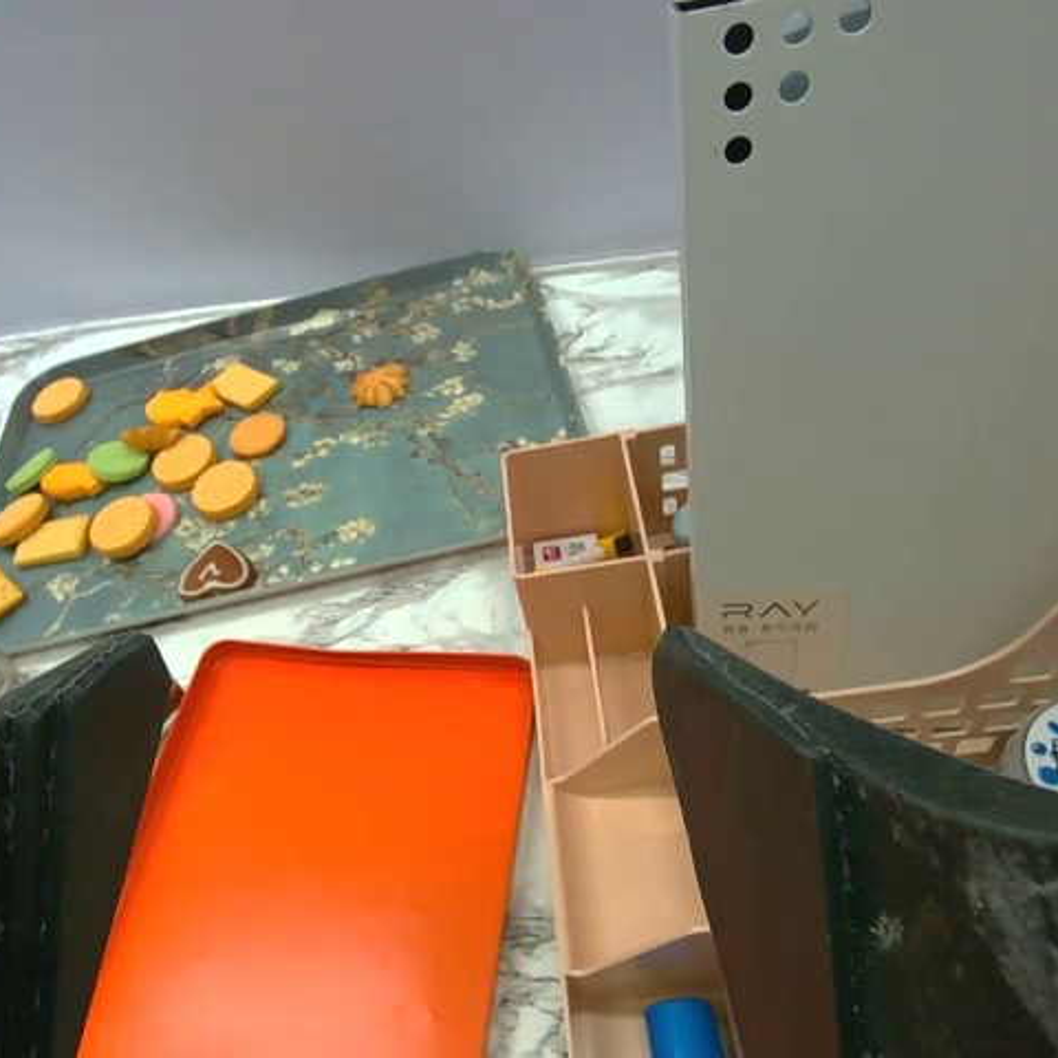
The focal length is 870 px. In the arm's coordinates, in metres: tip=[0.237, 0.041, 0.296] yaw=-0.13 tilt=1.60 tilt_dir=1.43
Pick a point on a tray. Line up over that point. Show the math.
Tray: pixel (366, 490)
Where the gripper would land: (574, 1012)
Offset right in the image ≈ -0.104 m
Offset up in the image ≈ 0.327 m
Image right, in the arm's axes = (cos(yaw), sin(yaw)) = (cos(-0.13), sin(-0.13)) = (0.992, -0.130)
Image up, in the arm's axes = (-sin(yaw), cos(yaw)) = (0.130, 0.992)
Move = offset right × image right + offset up × image up = -0.104 × (0.992, -0.130) + 0.327 × (0.130, 0.992) = (-0.061, 0.338) m
New position = tip + move = (0.237, 0.041) + (-0.061, 0.338) = (0.176, 0.379) m
Distance to move = √((-0.061)² + 0.338²) = 0.343 m
Already lined up (within 0.02 m)? 0.343 ≥ 0.02, so no
